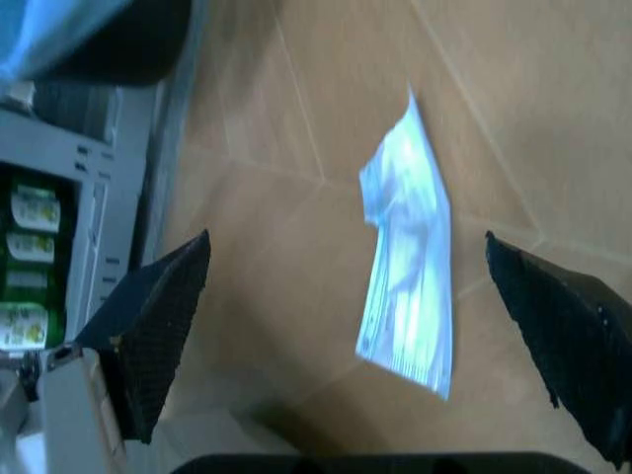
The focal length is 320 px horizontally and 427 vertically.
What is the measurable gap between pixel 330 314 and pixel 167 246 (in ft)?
1.380

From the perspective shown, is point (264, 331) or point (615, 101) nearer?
point (615, 101)

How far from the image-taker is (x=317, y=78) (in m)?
0.358

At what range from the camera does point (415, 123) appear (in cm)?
25.4

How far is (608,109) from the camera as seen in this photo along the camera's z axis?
7.19 inches

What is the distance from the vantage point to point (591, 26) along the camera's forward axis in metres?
0.193

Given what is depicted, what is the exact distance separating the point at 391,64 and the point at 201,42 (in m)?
0.445

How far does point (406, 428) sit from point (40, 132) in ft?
1.994

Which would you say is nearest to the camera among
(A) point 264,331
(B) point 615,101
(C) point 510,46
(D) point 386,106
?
(B) point 615,101

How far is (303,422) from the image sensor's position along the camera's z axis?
31.5 cm

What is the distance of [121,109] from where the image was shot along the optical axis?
23.17 inches

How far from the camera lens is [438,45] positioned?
0.260m

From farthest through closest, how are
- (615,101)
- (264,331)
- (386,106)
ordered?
(264,331) → (386,106) → (615,101)

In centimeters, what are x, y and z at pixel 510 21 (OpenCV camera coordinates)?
(14.0, -11.7, 22.5)

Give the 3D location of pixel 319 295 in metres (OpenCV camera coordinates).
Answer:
(0.007, 0.041, 0.319)

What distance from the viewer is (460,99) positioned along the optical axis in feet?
0.797

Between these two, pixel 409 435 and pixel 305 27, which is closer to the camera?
pixel 409 435

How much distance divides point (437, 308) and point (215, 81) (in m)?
0.465

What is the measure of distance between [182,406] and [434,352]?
0.426 m

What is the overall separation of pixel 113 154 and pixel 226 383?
0.402 m

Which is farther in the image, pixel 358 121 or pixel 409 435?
pixel 358 121

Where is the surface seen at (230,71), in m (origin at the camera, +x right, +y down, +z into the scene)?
(-0.129, -0.200, 0.503)

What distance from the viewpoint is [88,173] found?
0.563 m
